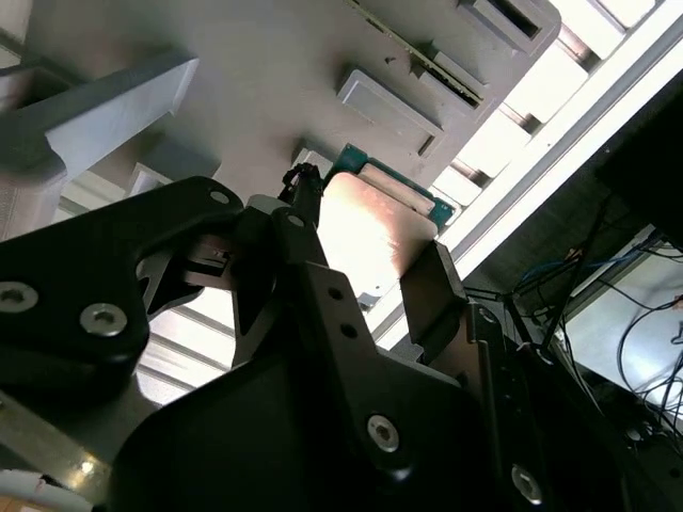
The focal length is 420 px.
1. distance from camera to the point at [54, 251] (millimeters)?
72 mm or so.
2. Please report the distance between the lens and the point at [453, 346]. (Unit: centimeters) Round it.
Roughly 11 cm.
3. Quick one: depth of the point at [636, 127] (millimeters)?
Looks like 1051 mm.
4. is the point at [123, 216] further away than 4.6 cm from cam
Yep
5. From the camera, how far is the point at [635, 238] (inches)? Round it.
The camera is 37 in from the point at [635, 238].
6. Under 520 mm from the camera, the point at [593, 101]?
Yep
